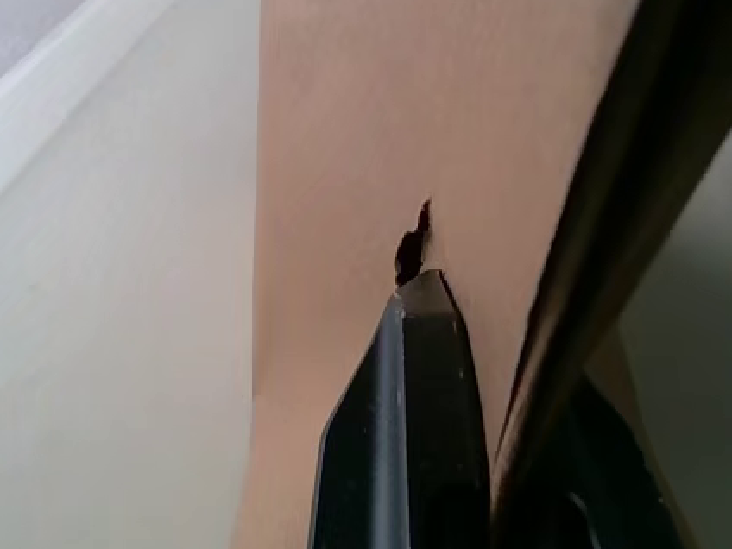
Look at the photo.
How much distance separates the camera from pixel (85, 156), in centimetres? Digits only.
27.8
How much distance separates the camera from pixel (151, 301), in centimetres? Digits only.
21.5
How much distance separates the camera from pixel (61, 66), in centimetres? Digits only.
34.0
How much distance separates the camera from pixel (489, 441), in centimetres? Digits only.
6.6
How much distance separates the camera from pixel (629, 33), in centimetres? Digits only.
6.0
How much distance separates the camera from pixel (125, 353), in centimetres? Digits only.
20.1
